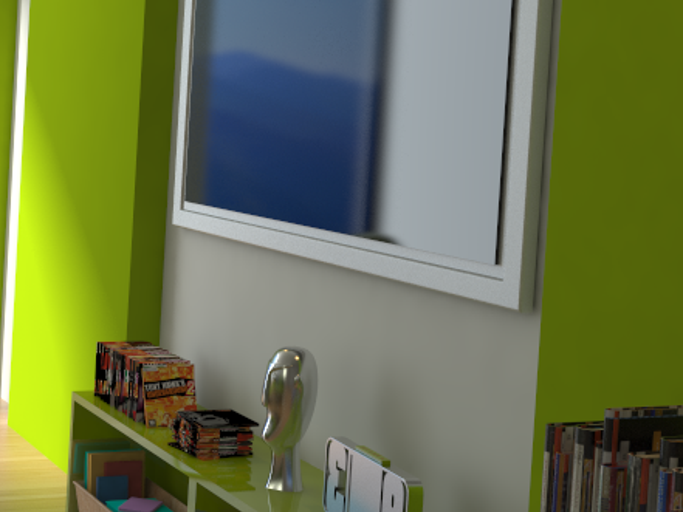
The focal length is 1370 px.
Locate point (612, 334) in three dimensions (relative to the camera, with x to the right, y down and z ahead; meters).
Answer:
(0.40, 0.12, 2.13)

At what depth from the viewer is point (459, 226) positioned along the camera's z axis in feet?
8.50

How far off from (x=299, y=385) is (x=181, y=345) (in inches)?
38.4

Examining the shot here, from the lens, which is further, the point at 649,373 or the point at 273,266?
the point at 273,266

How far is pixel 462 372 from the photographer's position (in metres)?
2.64

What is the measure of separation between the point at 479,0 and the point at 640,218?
64cm

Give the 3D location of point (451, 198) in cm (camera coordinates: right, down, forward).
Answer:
(20, -11, 261)

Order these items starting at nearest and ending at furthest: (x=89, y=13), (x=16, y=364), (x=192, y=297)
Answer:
(x=192, y=297) < (x=89, y=13) < (x=16, y=364)

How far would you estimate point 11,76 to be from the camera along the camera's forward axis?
17.1ft

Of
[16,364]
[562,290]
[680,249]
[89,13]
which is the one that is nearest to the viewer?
[680,249]

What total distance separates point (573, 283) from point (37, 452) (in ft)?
9.00

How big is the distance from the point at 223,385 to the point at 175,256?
46cm

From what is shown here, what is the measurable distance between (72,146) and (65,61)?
29 centimetres

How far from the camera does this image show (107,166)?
158 inches

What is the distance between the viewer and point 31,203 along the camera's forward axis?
15.2ft

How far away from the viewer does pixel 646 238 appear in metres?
2.07

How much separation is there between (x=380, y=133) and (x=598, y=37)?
0.75m

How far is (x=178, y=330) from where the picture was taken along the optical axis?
3.79m

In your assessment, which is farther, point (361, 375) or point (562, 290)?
point (361, 375)

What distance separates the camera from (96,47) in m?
4.10

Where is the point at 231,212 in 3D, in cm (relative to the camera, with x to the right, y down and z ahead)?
(-28, -11, 345)

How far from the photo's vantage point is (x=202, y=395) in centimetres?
365

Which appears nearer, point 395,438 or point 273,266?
point 395,438
